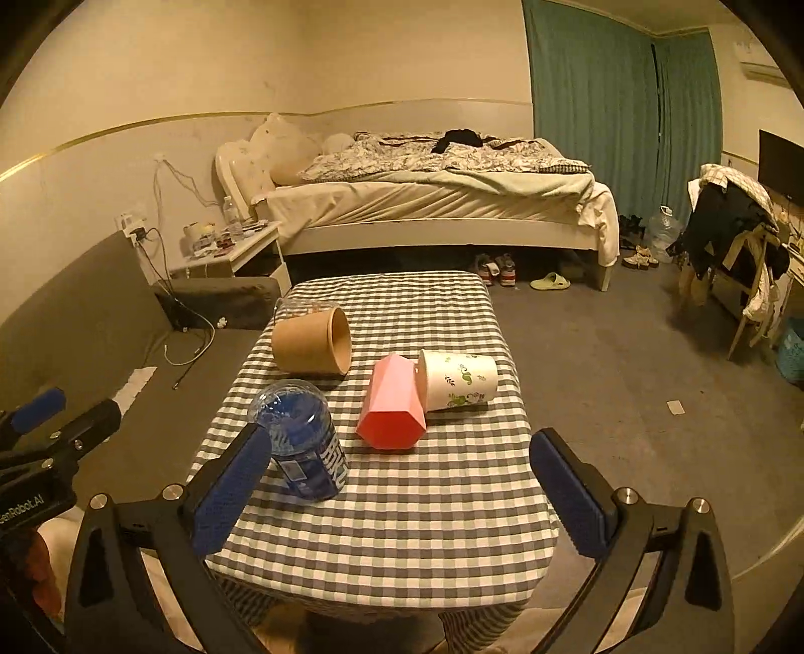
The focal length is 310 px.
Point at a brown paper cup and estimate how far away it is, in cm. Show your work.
Pixel: (314, 341)
Endpoints: (311, 313), (311, 373)
Apparent size = 373 - 313 = 60 px
Actual size ≈ 7.6 cm
Depth = focal length * actual size / apparent size = 310 * 7.6 / 60 = 39.3 cm
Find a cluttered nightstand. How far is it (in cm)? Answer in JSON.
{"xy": [252, 248], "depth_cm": 120.2}
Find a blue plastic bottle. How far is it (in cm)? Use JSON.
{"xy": [291, 409], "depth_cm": 24.0}
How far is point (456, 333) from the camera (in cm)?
46.4
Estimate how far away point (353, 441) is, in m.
0.323
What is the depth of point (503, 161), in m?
1.318
